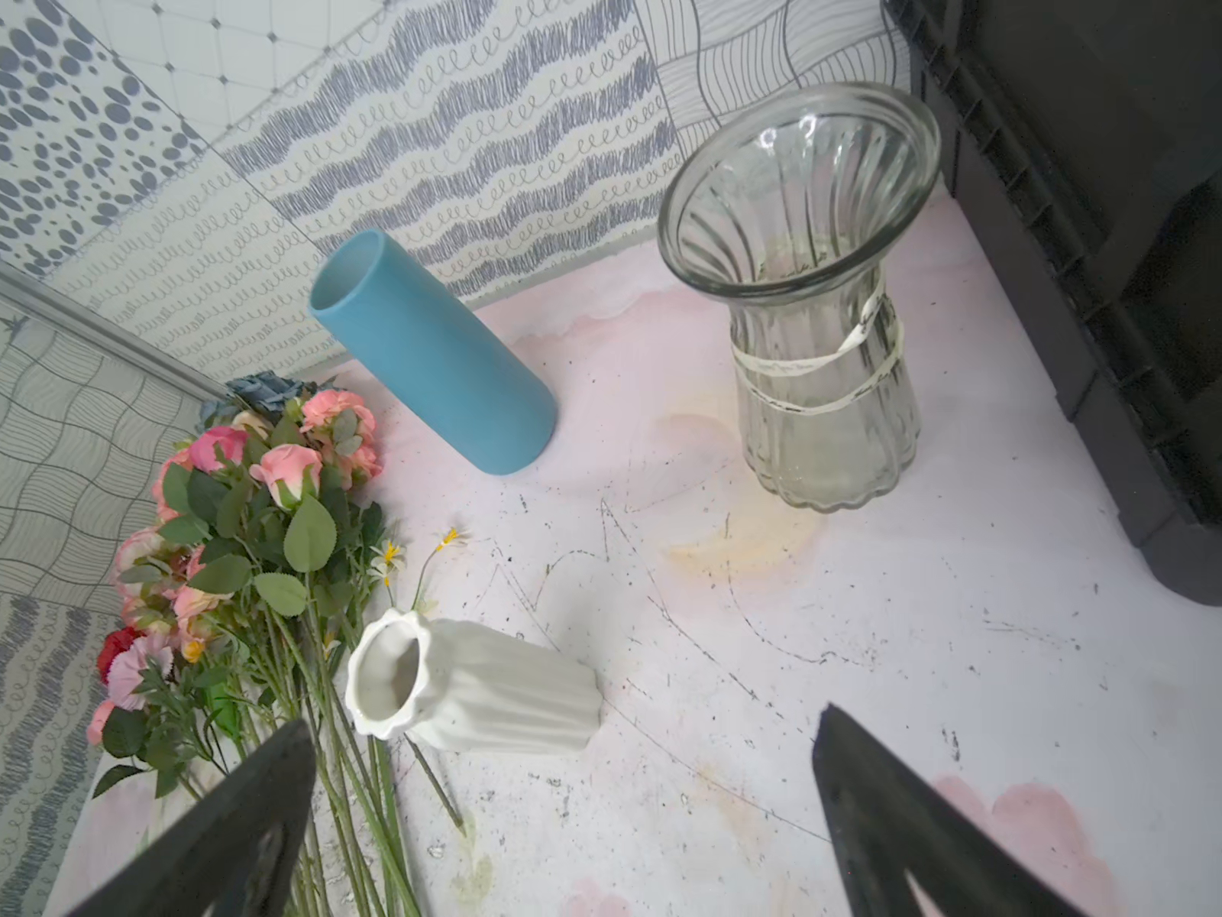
The blue vase @ column 395, row 316 — how wide is it in reality?
[A] 8.2 centimetres [B] 1.7 centimetres [C] 2.9 centimetres [D] 4.9 centimetres
A

What is the longest dimension of the blue vase @ column 395, row 316?
[A] 21.8 centimetres [B] 41.4 centimetres
A

Looking at this photo, is the red bloom or the blue vase @ column 395, row 316 farther from where the picture was taken?
[A] the red bloom [B] the blue vase
A

